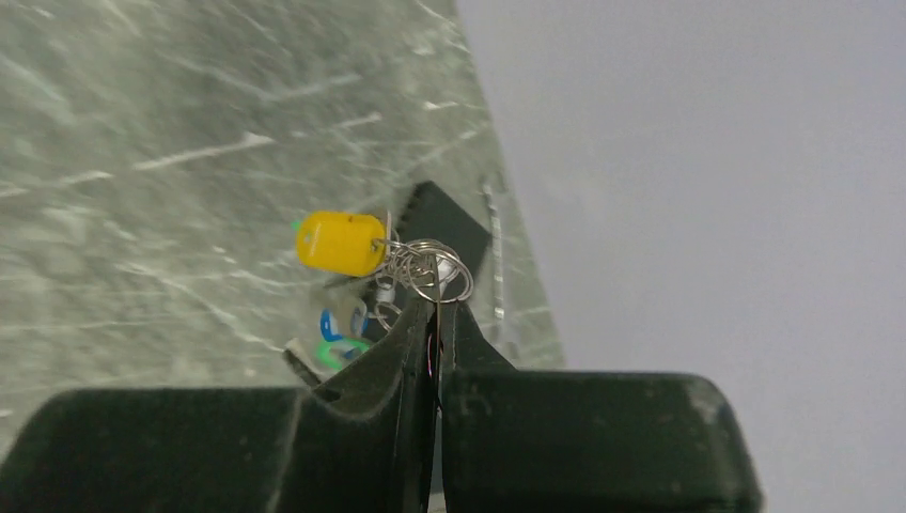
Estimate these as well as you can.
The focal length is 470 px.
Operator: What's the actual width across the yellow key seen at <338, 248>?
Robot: About 2.2 cm.
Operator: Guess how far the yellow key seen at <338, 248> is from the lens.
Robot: 16.7 cm from the camera.
